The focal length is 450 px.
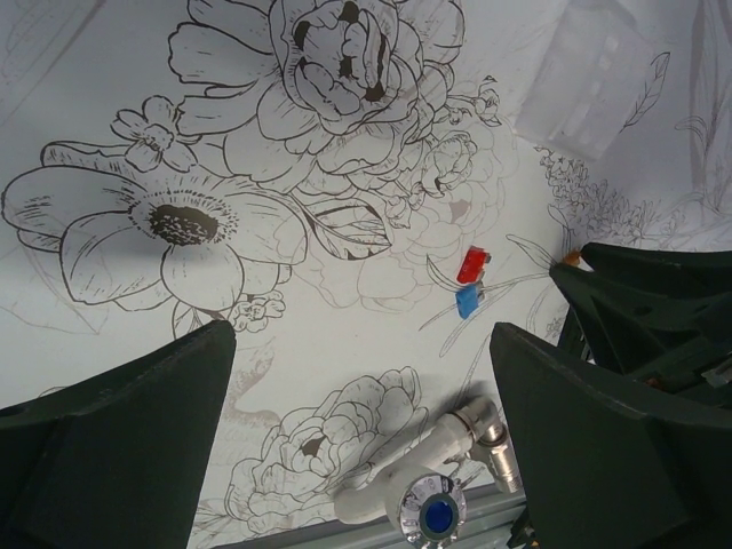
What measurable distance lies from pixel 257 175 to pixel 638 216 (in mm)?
283

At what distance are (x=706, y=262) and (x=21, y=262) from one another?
0.962ft

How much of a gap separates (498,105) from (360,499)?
0.776 ft

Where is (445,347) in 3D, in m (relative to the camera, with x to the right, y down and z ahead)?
(0.048, 0.044, 0.275)

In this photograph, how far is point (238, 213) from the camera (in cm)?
16.7

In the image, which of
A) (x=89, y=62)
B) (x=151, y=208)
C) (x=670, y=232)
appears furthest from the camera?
(x=670, y=232)

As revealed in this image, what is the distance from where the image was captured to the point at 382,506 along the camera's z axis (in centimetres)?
26.3

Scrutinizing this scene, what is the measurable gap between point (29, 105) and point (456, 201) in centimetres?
17.0

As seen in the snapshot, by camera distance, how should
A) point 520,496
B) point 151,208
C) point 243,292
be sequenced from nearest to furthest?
point 151,208
point 243,292
point 520,496

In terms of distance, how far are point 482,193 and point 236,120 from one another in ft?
0.422

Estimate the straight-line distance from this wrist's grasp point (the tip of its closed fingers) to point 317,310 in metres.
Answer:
0.062

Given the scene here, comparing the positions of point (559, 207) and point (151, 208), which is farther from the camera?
point (559, 207)

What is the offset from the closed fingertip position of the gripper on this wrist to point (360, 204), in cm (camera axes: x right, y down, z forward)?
(0.4, -4.9, 4.3)

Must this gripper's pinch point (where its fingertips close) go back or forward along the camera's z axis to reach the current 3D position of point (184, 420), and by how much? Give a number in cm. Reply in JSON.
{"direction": "back", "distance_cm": 3.9}

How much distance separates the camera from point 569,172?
0.836ft

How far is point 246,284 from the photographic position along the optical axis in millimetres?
183

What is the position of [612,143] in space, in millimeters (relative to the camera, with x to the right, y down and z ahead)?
(145, -78, 263)

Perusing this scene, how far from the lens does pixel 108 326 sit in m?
0.162

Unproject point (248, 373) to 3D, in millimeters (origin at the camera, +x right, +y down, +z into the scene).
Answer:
(-54, 45, 206)

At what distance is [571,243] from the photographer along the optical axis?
291 mm

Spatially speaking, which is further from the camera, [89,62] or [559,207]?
[559,207]

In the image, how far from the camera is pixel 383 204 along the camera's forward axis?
199mm

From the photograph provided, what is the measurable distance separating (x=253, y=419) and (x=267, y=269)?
0.084 meters

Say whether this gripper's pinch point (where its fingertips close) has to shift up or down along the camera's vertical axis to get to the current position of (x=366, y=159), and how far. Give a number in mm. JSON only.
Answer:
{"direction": "up", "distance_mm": 66}

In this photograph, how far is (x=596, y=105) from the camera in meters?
0.240

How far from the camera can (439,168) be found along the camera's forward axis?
20.5cm

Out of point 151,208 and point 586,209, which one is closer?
point 151,208
